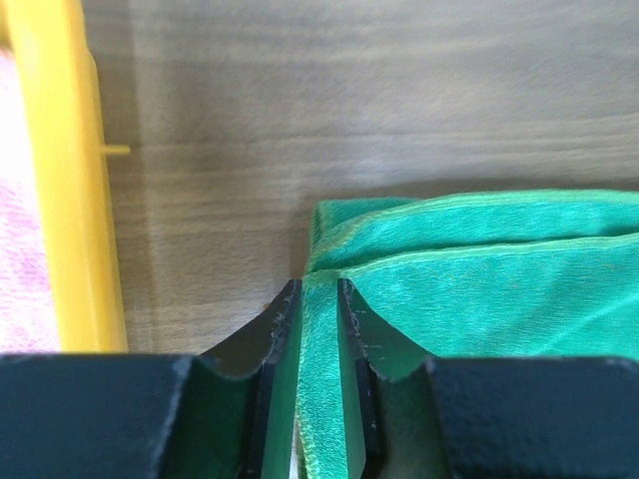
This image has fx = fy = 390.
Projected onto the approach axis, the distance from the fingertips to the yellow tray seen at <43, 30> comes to 7 millimetres.
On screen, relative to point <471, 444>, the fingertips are higher.
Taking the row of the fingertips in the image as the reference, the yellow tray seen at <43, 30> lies above it.
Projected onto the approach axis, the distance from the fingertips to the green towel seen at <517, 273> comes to 16 millimetres.
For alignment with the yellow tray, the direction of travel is left.
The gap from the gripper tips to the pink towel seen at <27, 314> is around 100 millimetres.
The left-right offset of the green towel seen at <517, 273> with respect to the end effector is 90 millimetres right.
